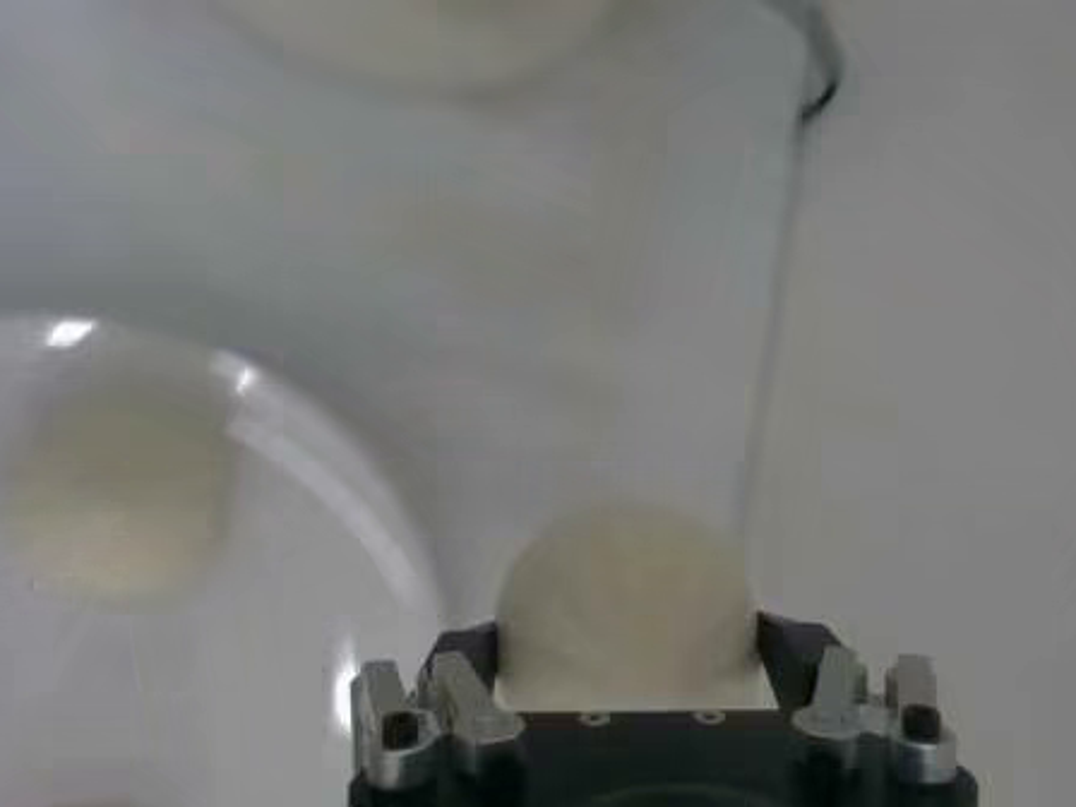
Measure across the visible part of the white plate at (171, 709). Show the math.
Actual span: about 19.8 cm
Edge pixels: (130, 332), (130, 800)
Span in the image = 800 - 332 = 468 px
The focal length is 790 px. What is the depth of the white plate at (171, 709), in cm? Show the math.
Distance from the camera = focal length * actual span / span in the image = 790 * 19.8 / 468 = 33.4 cm
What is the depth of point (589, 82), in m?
0.442
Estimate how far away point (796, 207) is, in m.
0.510
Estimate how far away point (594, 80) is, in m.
0.444
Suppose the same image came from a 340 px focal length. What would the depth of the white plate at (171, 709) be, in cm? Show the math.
Distance from the camera = focal length * actual span / span in the image = 340 * 19.8 / 468 = 14.4 cm
